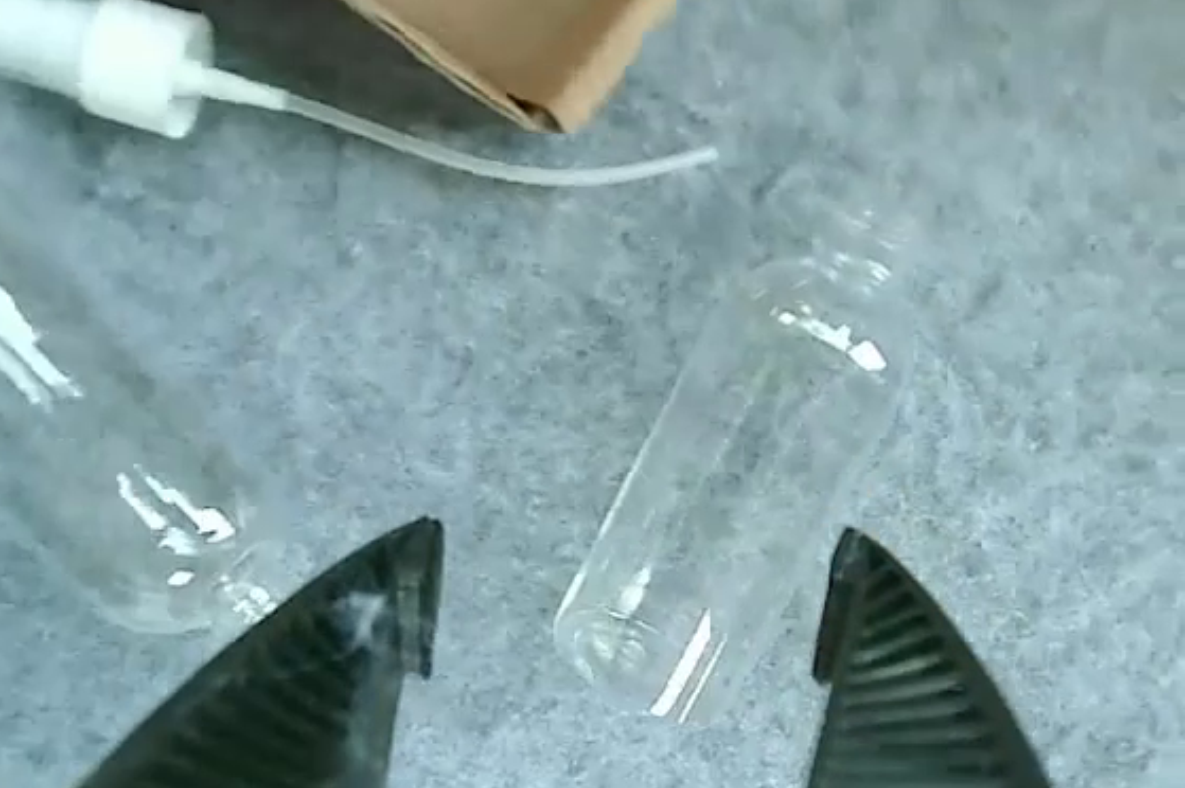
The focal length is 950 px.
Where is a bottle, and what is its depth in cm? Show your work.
Pixel: (791, 382)
Edges: (629, 701), (881, 218)
Size in the image = √((881 - 629)² + (701 - 218)²) = 545 px
Real size ≈ 12.7 cm
Depth = focal length · real size / size in the image = 950 · 12.7 / 545 = 22.1 cm
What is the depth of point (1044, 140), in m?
0.207
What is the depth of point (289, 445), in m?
0.208
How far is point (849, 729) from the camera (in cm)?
9.0
